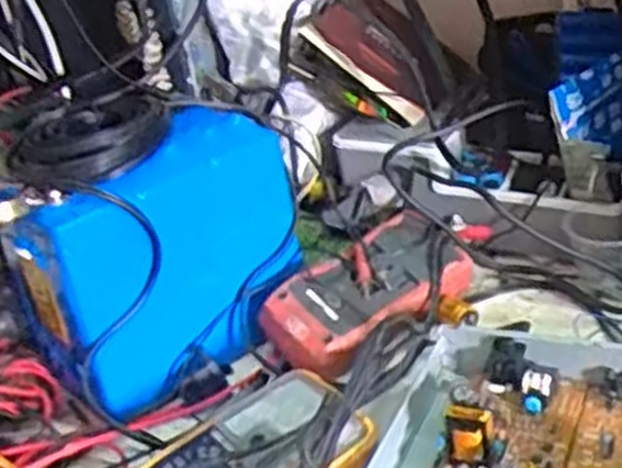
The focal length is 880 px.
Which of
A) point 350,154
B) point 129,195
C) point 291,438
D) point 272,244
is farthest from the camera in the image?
point 350,154

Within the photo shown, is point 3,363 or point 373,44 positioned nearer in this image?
point 3,363

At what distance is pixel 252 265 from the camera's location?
0.70 meters

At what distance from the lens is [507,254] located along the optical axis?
75.6 cm

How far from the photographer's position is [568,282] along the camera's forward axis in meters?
0.70

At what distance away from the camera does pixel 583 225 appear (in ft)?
2.22

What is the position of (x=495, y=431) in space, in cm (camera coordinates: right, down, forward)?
(11.3, 12.0, 54.3)

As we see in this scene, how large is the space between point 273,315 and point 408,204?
0.556 ft

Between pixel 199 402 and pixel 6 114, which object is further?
pixel 6 114

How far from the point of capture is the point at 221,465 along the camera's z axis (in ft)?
1.79

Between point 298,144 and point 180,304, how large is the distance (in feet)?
0.71

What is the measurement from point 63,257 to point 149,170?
79mm

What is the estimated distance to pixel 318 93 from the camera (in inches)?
32.95

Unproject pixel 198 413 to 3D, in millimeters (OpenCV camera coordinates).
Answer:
(-77, 125, 654)

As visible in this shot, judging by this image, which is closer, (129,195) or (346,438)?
(346,438)

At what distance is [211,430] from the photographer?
22.81 inches

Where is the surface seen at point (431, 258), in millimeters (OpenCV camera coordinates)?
(98, 20, 710)

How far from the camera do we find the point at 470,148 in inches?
30.41

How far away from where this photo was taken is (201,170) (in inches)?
25.64

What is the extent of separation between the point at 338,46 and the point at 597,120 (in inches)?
10.40

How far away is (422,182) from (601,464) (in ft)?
1.03

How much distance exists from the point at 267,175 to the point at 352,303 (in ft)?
0.39

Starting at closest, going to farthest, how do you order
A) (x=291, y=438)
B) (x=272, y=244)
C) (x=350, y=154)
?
(x=291, y=438) → (x=272, y=244) → (x=350, y=154)
